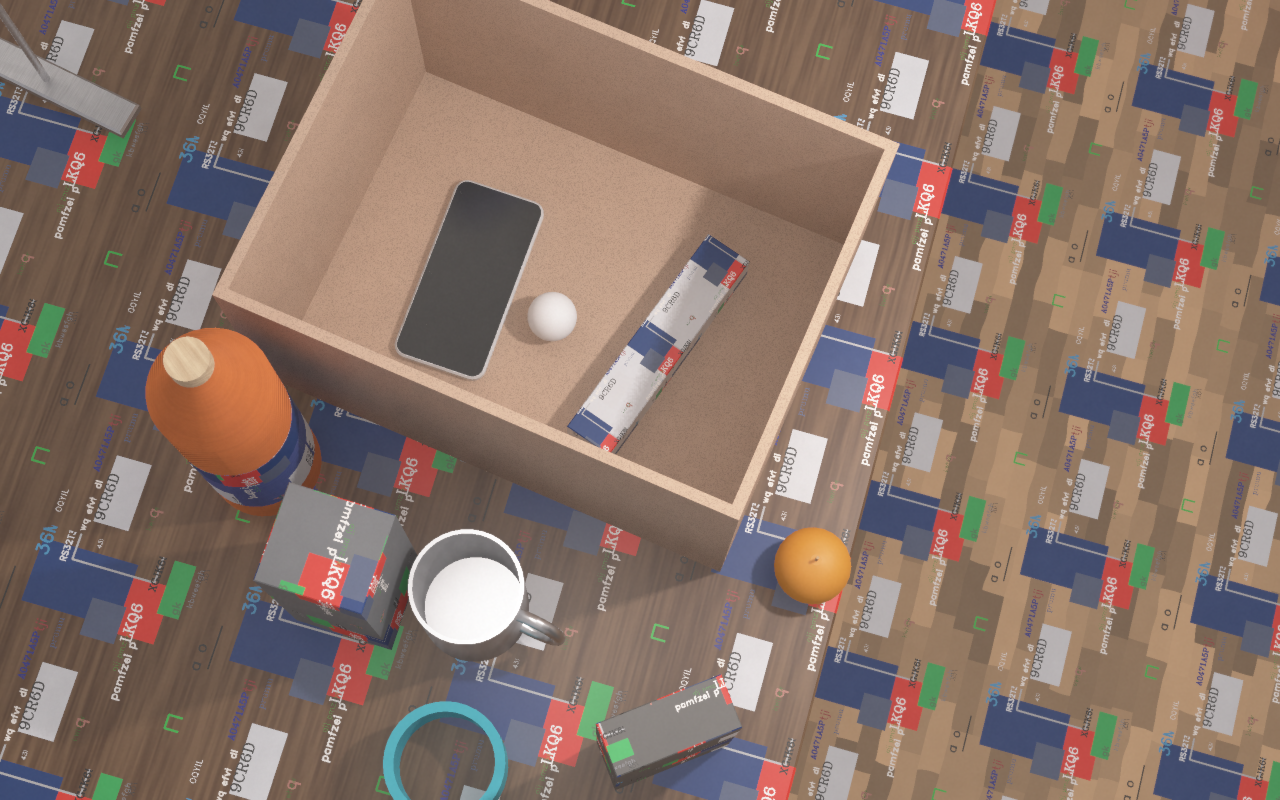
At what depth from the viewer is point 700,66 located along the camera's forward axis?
1422mm

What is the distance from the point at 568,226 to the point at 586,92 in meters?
0.125

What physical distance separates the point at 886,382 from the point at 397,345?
0.397m

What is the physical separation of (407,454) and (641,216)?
27.5cm

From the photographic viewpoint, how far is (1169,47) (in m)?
2.458

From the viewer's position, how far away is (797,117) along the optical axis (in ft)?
4.662

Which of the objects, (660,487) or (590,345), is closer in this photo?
(660,487)

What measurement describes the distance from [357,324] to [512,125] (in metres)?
0.213

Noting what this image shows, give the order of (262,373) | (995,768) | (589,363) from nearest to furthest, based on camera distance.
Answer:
(262,373) < (589,363) < (995,768)

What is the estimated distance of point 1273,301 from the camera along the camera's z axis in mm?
2379

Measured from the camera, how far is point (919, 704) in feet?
7.387

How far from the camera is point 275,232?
1.427 metres

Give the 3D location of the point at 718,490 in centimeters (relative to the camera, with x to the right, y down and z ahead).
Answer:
(6.3, 7.2, 156.7)

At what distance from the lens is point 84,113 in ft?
5.334

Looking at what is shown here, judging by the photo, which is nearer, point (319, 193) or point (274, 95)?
point (319, 193)

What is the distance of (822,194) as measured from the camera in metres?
1.538

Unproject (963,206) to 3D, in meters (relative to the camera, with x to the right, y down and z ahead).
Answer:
(0.396, -0.237, 2.401)

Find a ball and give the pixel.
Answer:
(552, 316)
